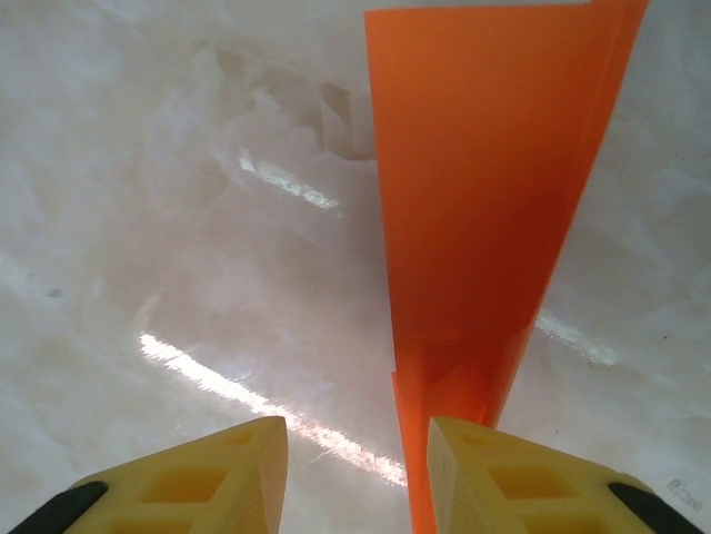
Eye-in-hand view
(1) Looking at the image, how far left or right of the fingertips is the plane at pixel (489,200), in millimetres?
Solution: right by 44
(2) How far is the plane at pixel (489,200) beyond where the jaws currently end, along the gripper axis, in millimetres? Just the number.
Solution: 71
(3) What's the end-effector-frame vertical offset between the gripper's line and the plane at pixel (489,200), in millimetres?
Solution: up by 31
